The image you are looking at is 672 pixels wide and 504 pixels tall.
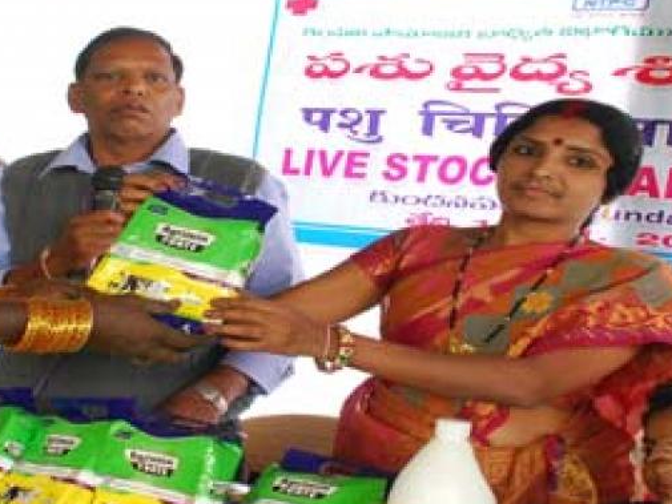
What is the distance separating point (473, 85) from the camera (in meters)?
4.17

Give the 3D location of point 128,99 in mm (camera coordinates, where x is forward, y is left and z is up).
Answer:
(2894, 434, 320)

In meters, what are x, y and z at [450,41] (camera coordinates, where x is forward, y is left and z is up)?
(4.22, -0.34, 0.63)

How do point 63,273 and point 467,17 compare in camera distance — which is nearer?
point 63,273

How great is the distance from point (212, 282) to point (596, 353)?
59 centimetres

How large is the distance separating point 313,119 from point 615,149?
7.16 feet

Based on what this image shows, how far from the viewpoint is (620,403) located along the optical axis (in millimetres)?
2209

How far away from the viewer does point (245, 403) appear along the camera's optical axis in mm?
2885

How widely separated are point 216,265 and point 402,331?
0.40m

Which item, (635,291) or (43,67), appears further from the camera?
(43,67)

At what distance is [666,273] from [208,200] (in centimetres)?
73

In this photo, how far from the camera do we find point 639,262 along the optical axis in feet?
7.34

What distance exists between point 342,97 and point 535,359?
236cm

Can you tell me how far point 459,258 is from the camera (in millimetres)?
2323

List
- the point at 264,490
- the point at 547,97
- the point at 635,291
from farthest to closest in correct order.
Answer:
the point at 547,97, the point at 635,291, the point at 264,490

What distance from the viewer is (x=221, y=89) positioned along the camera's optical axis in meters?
4.61

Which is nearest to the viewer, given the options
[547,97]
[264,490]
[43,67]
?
[264,490]

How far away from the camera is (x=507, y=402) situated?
211cm

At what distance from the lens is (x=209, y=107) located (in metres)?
4.63

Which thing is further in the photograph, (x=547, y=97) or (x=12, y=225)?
(x=547, y=97)

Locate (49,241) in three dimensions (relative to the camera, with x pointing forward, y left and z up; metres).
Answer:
(2.98, 0.62, 0.02)

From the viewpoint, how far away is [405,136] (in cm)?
425

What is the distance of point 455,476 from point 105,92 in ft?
5.10
